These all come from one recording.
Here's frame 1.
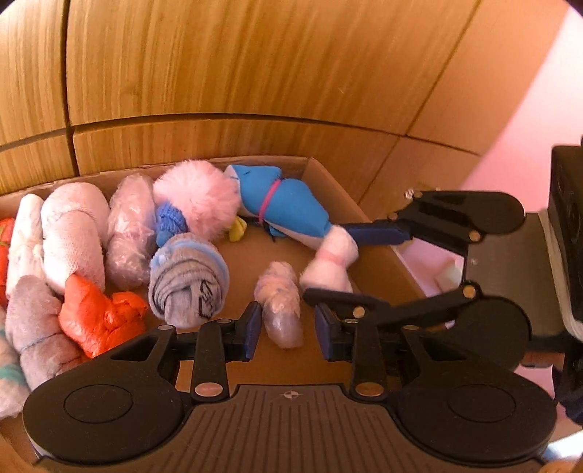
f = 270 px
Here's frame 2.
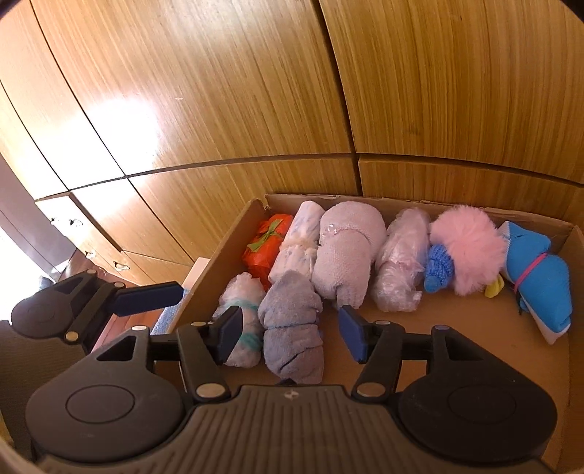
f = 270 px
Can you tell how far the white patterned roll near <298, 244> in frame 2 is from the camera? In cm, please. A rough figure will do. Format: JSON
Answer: {"value_cm": 21}
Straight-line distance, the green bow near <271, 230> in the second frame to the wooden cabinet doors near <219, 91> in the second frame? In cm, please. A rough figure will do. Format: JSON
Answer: {"value_cm": 13}
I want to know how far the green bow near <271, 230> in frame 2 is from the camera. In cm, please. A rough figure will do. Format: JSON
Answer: {"value_cm": 24}
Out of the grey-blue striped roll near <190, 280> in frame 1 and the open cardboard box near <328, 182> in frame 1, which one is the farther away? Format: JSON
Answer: {"value": "open cardboard box"}
